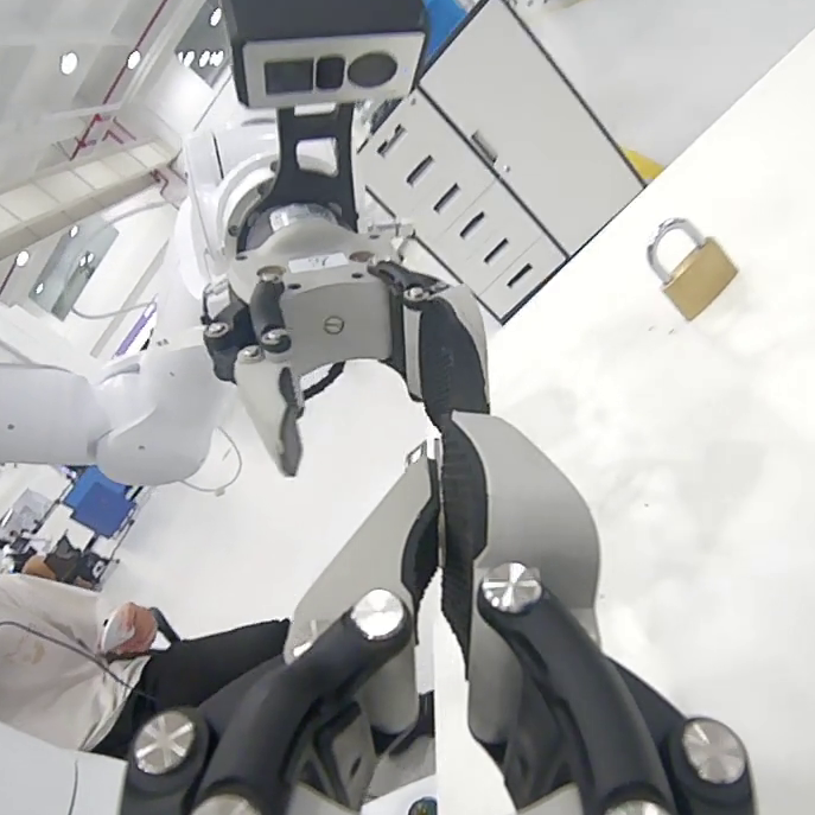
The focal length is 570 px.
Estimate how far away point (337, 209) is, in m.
0.277
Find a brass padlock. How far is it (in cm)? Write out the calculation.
Pixel: (706, 272)
Opposite edges: (663, 287), (711, 239)
Apparent span = sqrt((711 - 663)^2 + (287 - 239)^2) = 68 px
Physical span ≈ 4.1 cm
Depth = focal length * physical span / apparent span = 570 * 4.1 / 68 = 34.4 cm
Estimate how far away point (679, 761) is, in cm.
6.7
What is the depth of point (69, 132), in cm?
505.9
